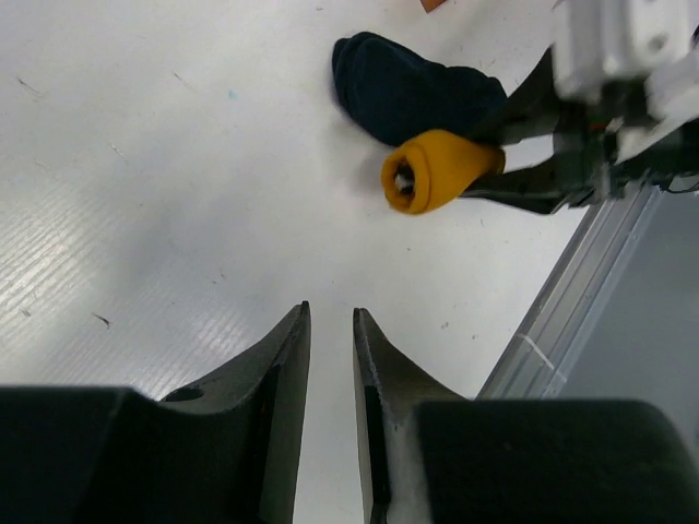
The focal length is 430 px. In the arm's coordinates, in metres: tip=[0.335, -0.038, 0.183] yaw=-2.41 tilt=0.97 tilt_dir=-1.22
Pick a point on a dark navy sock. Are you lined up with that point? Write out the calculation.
Dark navy sock: pixel (401, 95)
Going straight down, the gripper lands at: (225, 286)
Gap right in the picture ~ 0.142 m
Gap up in the picture ~ 0.159 m
Picture right, in the arm's axes = (cos(yaw), sin(yaw)) = (cos(-2.41), sin(-2.41)) = (-0.744, -0.668)
Picture up, in the arm's axes = (-sin(yaw), cos(yaw)) = (0.668, -0.744)
Move = gap right * picture right + gap up * picture up = 0.142 * (-0.744, -0.668) + 0.159 * (0.668, -0.744) = (0.001, -0.213) m
New position = tip + move = (0.335, -0.038) + (0.001, -0.213) = (0.336, -0.251) m
Distance to move = sqrt(0.001**2 + (-0.213)**2) = 0.213 m
Lined up (within 0.02 m)? 0.213 >= 0.02, so no
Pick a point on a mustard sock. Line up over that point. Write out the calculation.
Mustard sock: pixel (448, 163)
Going straight down, the gripper lands at: (225, 286)
Gap right in the picture ~ 0.122 m
Gap up in the picture ~ 0.083 m
Picture right, in the arm's axes = (cos(yaw), sin(yaw)) = (cos(-2.41), sin(-2.41)) = (-0.744, -0.668)
Picture up, in the arm's axes = (-sin(yaw), cos(yaw)) = (0.668, -0.744)
Move = gap right * picture right + gap up * picture up = 0.122 * (-0.744, -0.668) + 0.083 * (0.668, -0.744) = (-0.035, -0.143) m
New position = tip + move = (0.335, -0.038) + (-0.035, -0.143) = (0.300, -0.181) m
Distance to move = sqrt((-0.035)**2 + (-0.143)**2) = 0.147 m
Lined up to begin with (within 0.02 m)? 0.147 >= 0.02, so no
